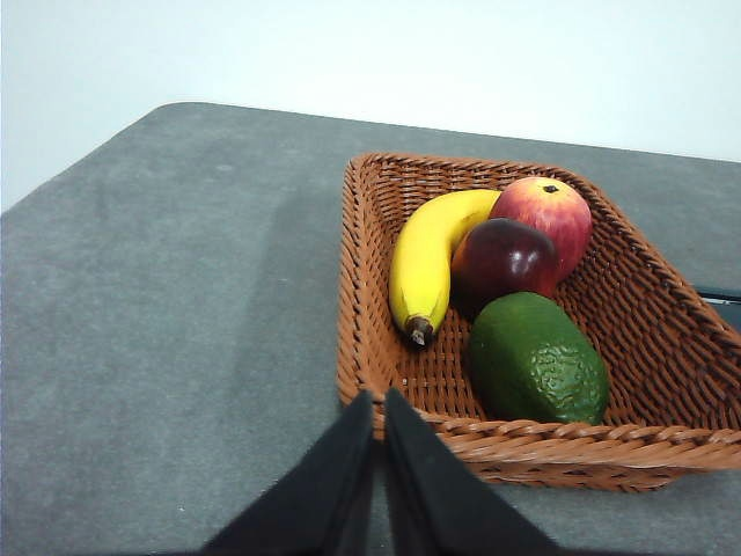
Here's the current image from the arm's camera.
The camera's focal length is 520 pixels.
(1) If the avocado were slid right in the camera's view with the gripper held still, would the two get closer?
Solution: no
(2) Which side of the avocado is its near side to the gripper, left or right, as the camera sees it?
Solution: left
